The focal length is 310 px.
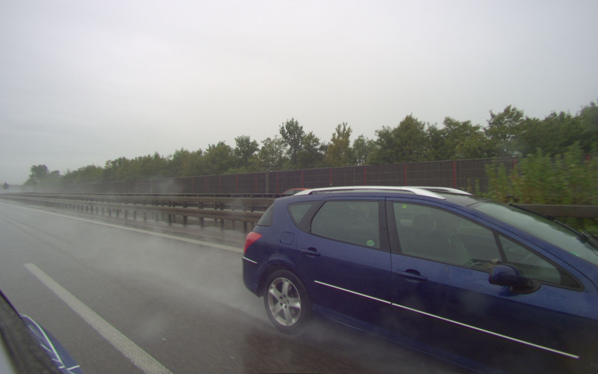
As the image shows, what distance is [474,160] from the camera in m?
24.3

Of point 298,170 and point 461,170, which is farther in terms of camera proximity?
point 298,170

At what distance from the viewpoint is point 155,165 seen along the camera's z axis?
65318 millimetres

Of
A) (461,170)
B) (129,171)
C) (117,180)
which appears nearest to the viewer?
(461,170)

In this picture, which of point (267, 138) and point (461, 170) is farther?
point (267, 138)

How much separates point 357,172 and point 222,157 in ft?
87.0

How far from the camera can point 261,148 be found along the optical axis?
44480mm

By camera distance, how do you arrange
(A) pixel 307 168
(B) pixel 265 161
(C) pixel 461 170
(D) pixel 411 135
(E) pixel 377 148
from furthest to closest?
1. (B) pixel 265 161
2. (A) pixel 307 168
3. (E) pixel 377 148
4. (D) pixel 411 135
5. (C) pixel 461 170

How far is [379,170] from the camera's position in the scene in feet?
96.1

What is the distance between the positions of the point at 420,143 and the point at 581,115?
1176 centimetres

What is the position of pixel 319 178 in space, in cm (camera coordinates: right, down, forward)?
(273, -80, 3397)

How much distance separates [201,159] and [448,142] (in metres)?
39.6

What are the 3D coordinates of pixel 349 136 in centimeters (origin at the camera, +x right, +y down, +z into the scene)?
(655, -571, 3677)

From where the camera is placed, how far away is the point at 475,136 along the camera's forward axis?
95.2ft

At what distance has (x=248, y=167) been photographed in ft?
161

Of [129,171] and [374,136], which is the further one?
[129,171]

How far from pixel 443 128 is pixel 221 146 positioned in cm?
3834

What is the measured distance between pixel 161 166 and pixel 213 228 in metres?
54.5

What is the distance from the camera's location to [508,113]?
1019 inches

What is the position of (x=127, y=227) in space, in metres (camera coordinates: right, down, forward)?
(-6.63, 1.63, 12.34)

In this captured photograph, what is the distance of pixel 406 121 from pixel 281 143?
17.3 metres

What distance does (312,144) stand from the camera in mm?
39594

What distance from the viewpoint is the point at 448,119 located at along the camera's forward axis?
30054 millimetres
